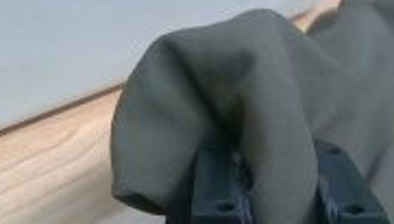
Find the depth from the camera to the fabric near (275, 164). 84 mm
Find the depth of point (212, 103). 102 mm
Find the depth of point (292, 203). 82 mm
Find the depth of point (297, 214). 81 mm
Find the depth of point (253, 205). 83 mm
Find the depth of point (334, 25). 216 mm
